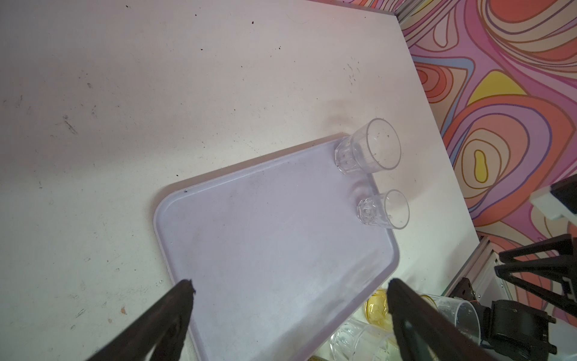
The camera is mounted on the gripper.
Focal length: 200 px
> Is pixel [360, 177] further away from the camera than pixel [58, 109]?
yes
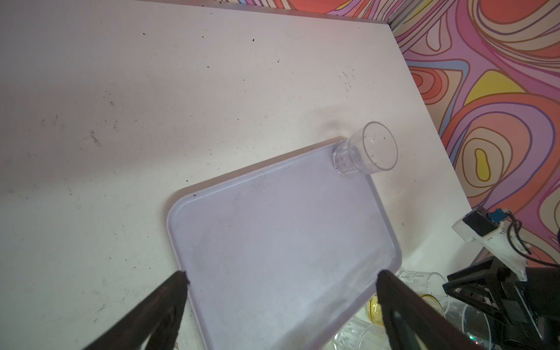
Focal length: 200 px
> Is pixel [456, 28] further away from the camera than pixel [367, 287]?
yes
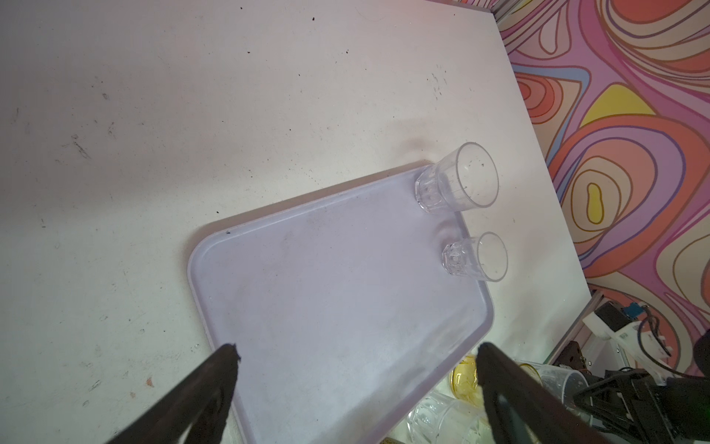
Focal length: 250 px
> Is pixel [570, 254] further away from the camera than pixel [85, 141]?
yes
